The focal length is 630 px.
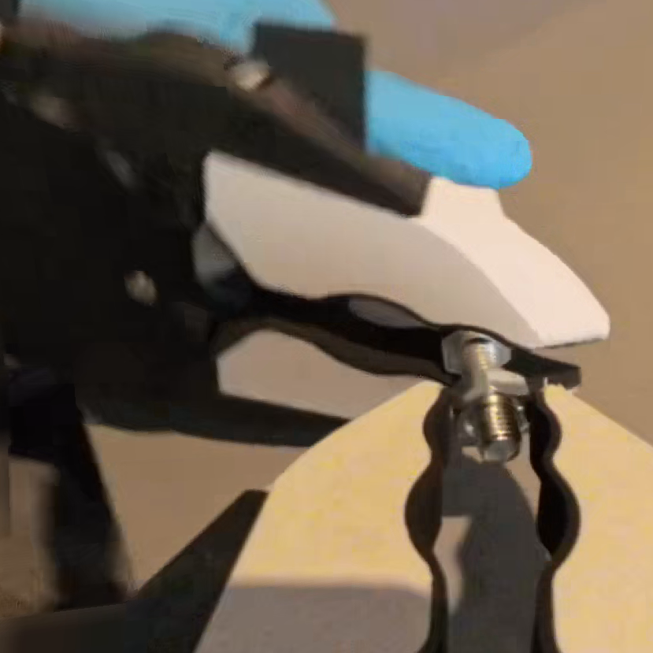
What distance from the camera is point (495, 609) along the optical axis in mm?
154

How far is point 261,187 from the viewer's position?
0.437 ft

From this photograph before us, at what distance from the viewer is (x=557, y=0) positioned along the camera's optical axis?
0.317 metres

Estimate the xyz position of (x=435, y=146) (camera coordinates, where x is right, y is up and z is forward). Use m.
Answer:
(0.026, 0.039, 0.148)

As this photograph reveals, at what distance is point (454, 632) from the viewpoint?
0.153 metres

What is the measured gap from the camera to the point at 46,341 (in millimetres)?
171

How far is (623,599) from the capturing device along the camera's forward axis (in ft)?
0.224

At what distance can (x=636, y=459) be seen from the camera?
93 millimetres

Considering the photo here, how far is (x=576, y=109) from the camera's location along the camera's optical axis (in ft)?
0.881

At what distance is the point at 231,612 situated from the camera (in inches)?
3.01
